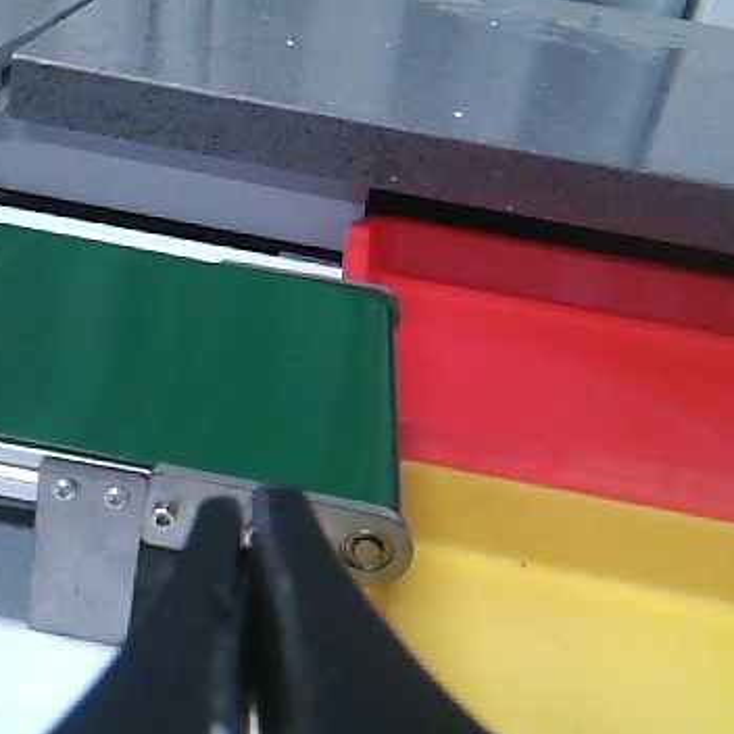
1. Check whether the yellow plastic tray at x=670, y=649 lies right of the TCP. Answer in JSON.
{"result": true}
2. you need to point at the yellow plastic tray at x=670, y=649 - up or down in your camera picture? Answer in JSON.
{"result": "down"}
